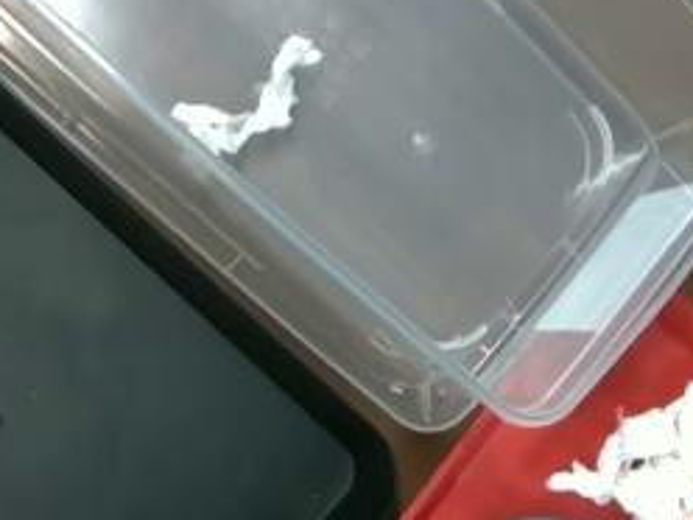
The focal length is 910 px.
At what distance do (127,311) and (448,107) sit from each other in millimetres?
167

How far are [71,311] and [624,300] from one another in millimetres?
216

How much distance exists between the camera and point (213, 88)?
405 mm

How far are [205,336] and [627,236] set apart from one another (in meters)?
0.182

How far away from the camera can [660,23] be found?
369 millimetres

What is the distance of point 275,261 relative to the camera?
398mm

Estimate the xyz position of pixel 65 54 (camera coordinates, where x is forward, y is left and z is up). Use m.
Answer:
(0.395, 0.109, 0.080)

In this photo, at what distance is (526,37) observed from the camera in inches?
17.21

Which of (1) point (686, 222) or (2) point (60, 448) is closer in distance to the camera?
(1) point (686, 222)

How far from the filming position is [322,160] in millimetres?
410

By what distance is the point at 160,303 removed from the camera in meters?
0.386

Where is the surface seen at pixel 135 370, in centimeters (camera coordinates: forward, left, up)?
(38.0, 8.2, -4.5)

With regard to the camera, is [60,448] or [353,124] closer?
[60,448]

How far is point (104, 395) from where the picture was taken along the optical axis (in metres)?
0.376

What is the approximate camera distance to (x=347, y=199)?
0.409 meters

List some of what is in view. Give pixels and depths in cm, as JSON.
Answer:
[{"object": "tissue scrap", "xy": [266, 104], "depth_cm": 40.6}]

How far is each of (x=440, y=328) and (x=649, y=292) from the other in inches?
4.43

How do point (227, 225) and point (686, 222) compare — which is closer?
point (686, 222)
